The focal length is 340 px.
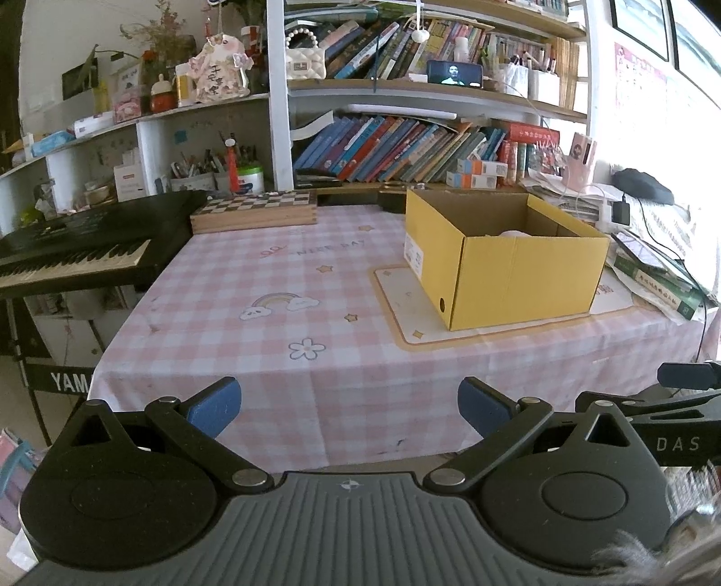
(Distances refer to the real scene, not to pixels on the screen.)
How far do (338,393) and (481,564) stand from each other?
326 millimetres

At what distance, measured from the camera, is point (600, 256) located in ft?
1.164

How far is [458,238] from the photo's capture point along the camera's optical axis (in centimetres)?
33.4

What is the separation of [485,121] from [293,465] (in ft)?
3.469

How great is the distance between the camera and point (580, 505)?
0.043 meters

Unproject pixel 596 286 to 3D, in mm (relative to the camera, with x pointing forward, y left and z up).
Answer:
(380, -349, 18)

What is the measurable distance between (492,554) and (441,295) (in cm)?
37.9

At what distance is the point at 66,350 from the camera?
1.036m

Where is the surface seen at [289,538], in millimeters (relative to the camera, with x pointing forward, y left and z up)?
(44, 10, -39)

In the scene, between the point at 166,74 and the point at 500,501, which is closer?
the point at 500,501

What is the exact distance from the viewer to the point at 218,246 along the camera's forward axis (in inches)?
24.90

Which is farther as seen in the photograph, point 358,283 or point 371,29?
point 371,29

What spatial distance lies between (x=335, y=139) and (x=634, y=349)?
2.769 feet

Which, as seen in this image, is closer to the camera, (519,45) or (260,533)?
(260,533)

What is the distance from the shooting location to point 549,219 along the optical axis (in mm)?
473

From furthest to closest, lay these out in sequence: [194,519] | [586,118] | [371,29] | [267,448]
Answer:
[586,118] → [371,29] → [267,448] → [194,519]

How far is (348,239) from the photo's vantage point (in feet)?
2.099

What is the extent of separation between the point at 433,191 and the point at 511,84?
55.3 centimetres

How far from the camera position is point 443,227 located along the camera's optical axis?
0.377 metres

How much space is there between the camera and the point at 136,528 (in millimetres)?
39

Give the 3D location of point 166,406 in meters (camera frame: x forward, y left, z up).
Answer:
(0.084, 0.053, -0.031)

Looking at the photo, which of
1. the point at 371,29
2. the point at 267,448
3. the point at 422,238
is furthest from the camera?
the point at 371,29

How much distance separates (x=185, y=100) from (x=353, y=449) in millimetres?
891
